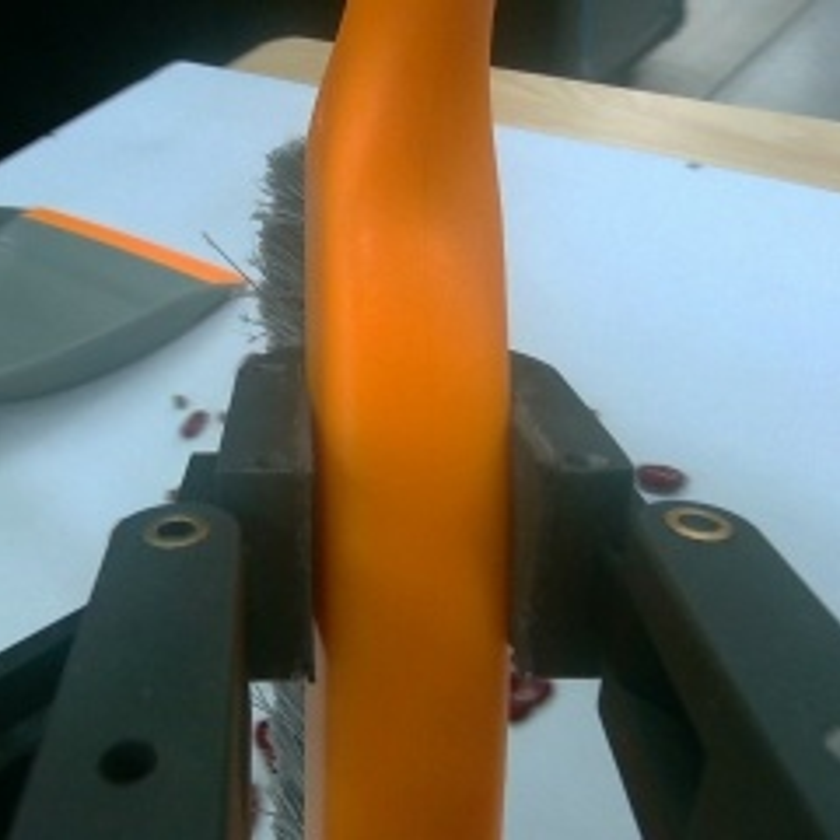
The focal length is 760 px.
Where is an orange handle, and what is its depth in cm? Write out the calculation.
Position in the image: (404, 295)
Endpoints: (315, 419), (504, 420)
Span in the image = √((504 − 315)² + (420 − 419)²) = 189 px
Physical span ≈ 2.1 cm
Distance = focal length × physical span / span in the image = 760 × 2.1 / 189 = 8.4 cm
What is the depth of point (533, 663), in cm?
8.2
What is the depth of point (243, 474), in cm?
7.5
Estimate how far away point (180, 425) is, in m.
0.307
